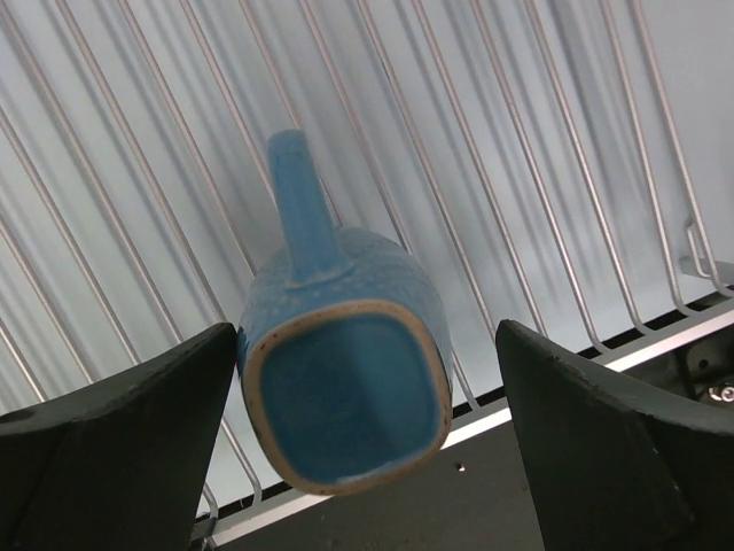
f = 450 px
the spot at pixel [322, 44] z distance from camera: 23.6 cm
camera-to-spot at pixel [321, 193] distance: 14.0 cm
range delta the spot at pixel [59, 136] minus the spot at pixel [330, 330]: 12.3 cm
depth reading for the spot at pixel [251, 75]: 23.6 cm
depth at the spot at pixel [69, 289]: 24.6 cm
